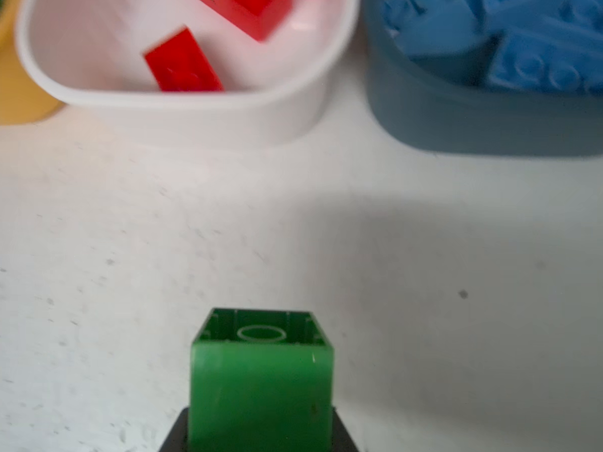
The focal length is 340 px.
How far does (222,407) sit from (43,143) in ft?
0.747

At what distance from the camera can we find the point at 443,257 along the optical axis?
18.8cm

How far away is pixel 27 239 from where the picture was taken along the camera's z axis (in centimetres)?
19.1

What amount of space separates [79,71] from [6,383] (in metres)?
0.172

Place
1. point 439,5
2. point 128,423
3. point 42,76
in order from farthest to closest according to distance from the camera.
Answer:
point 439,5, point 128,423, point 42,76

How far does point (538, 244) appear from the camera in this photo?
0.189 metres

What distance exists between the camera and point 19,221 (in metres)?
0.194

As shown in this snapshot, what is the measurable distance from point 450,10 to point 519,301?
0.141 m

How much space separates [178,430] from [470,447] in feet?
0.480

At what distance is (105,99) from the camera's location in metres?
0.138

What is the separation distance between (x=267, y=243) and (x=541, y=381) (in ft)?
0.473

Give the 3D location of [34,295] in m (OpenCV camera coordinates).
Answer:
(-0.160, 0.039, 0.183)

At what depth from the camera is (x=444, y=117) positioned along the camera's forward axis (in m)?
0.153

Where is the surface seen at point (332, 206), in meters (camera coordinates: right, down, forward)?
(0.016, -0.010, 0.195)

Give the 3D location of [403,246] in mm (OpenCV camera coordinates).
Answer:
(53, 11, 189)

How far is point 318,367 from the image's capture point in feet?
0.233

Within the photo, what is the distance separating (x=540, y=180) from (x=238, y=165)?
16.4 centimetres

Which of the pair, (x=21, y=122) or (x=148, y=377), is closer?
(x=148, y=377)

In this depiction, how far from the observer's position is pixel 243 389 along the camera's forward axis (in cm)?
6.9

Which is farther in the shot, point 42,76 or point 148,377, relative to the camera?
point 148,377

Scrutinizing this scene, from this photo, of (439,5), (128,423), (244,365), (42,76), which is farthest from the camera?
(439,5)

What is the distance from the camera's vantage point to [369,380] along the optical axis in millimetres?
173

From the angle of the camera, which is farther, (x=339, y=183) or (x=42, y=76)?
(x=339, y=183)
